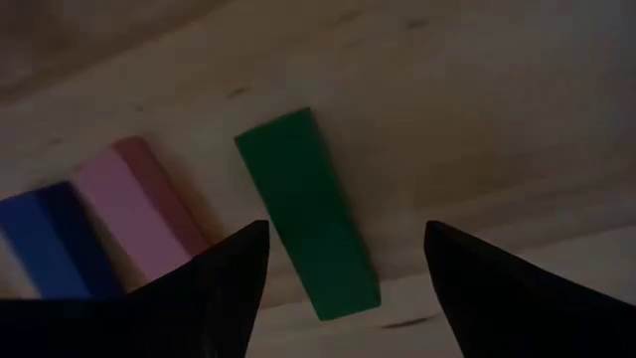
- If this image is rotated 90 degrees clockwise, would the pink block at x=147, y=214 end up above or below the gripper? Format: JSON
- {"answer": "above"}
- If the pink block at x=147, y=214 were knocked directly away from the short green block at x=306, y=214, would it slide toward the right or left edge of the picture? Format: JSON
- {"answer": "left"}
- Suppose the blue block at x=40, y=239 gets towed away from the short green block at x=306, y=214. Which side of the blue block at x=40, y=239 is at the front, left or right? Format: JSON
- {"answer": "left"}
